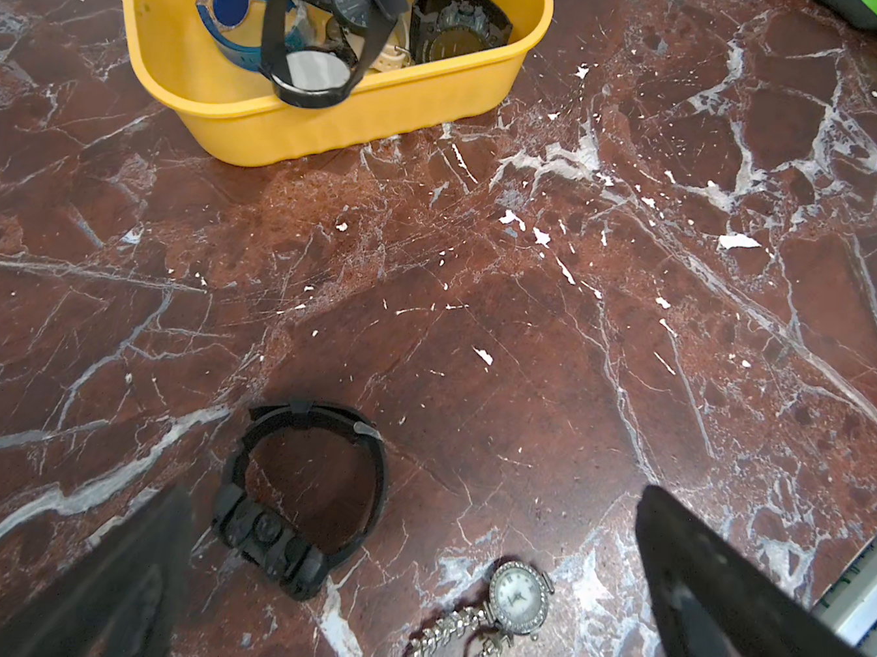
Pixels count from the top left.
**Question:** Pushing it away from the image centre, which direction does the black watch at (301, 498) go: right or left?
**Answer:** left

**Question:** If the robot must leave behind whichever item appears nearer the bottom of the photo, which of the black-strapped watch at (314, 72) or the small silver watch at (520, 596) does it take?
**Answer:** the black-strapped watch

**Question:** An arrow in the image starts at the small silver watch at (520, 596) and ends at the black-strapped watch at (314, 72). Ignoring vertical movement, which way does it point, right or left?
**Answer:** left

**Question:** When shrinking the frame from the left edge only, which survives the crop longest, the black watch at (301, 498) or the small silver watch at (520, 596)?
**Answer:** the small silver watch

